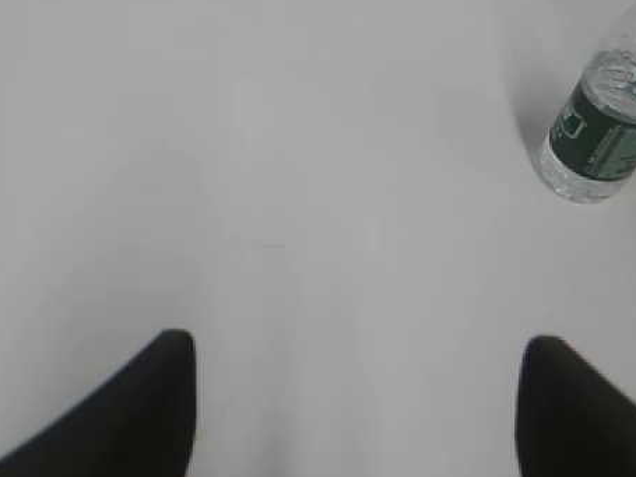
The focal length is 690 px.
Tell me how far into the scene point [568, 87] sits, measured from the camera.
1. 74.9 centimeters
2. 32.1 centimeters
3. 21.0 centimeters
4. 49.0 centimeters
4
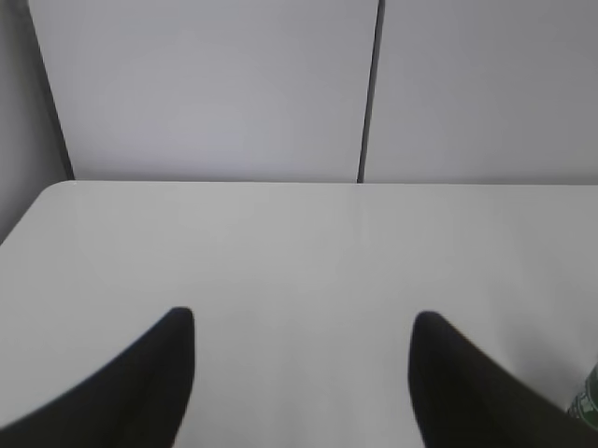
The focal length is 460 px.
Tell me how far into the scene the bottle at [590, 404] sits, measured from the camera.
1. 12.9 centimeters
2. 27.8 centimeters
2
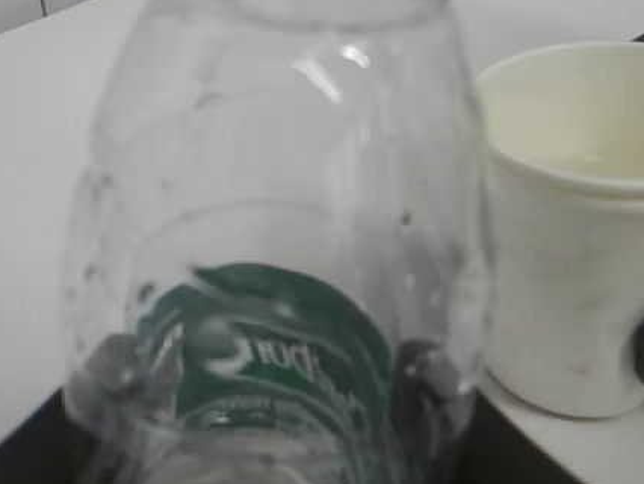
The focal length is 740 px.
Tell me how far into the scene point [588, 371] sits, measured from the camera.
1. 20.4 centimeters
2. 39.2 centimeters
1
